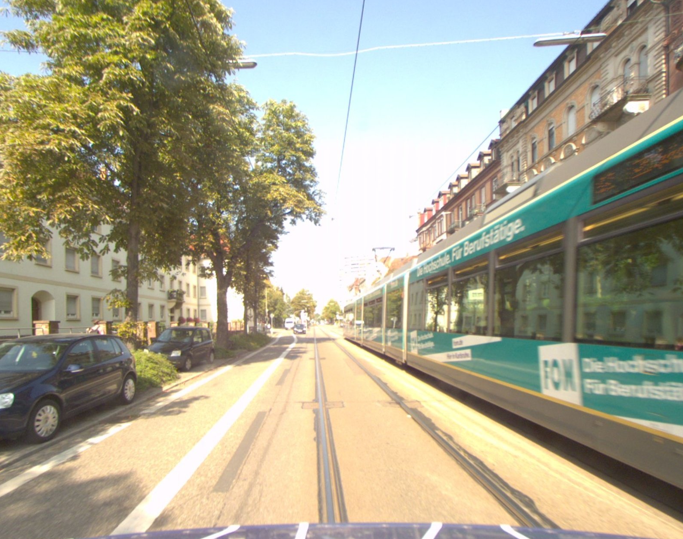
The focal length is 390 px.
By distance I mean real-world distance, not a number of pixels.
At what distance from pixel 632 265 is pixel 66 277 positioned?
2683 cm

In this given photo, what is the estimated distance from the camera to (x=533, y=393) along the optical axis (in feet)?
15.3

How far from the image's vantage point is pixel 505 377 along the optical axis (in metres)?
5.36

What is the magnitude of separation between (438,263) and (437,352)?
184 cm

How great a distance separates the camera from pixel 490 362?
18.9ft

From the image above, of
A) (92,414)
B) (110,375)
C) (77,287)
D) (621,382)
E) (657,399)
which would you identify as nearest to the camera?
(657,399)

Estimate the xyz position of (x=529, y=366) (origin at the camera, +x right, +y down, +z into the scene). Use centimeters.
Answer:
(220, 117, 477)

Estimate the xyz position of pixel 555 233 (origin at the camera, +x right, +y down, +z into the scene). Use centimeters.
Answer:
(224, -34, 453)

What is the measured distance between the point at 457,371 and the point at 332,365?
7468 mm

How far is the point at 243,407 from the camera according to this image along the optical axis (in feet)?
24.6

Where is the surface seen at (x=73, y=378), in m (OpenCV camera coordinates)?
(-4.19, 1.67, 5.54)

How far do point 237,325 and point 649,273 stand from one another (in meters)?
45.6

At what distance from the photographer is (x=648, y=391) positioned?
3.12m

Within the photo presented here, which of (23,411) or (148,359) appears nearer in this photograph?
(23,411)

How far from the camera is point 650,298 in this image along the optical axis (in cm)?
323

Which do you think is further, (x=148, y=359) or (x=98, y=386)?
(x=148, y=359)

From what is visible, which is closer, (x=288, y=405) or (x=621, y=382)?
(x=621, y=382)

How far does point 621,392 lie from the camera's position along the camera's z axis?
11.1 ft

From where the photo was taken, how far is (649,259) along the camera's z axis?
130 inches

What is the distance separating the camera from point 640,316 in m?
3.18

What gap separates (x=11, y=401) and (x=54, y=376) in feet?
5.48

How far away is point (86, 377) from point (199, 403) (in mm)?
2579

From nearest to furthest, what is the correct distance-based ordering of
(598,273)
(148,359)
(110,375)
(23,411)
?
(23,411)
(110,375)
(598,273)
(148,359)
